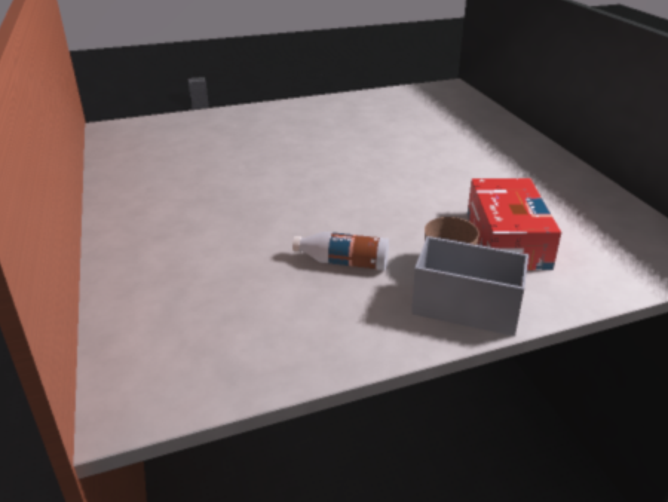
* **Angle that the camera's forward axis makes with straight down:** 54°
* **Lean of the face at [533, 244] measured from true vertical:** 0°
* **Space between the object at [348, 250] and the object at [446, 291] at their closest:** 0.072 m
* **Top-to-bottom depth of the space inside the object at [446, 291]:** 0.096 m
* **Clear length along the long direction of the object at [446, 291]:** 0.168 m
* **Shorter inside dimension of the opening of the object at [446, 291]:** 0.089 m
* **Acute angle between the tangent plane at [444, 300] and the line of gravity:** 0°
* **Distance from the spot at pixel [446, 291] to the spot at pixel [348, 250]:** 0.213 m
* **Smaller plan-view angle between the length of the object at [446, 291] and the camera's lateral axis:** 19°
